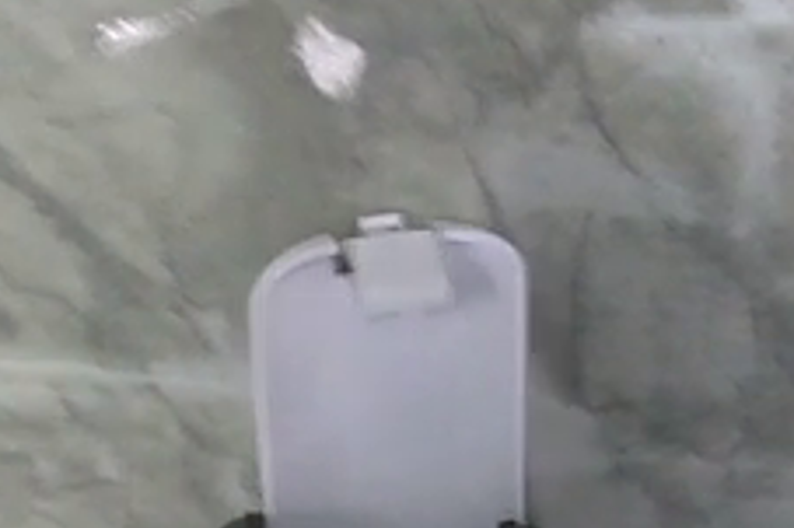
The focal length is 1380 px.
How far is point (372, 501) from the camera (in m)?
0.147
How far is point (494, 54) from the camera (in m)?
0.126
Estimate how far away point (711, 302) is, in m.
0.136
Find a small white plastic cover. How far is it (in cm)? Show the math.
Pixel: (383, 333)
Edge pixels: (264, 477), (522, 477)
Span in pixels = 522 - 264 = 258 px
Actual span ≈ 2.7 cm
Depth = focal length * actual span / span in pixels = 1380 * 2.7 / 258 = 14.4 cm
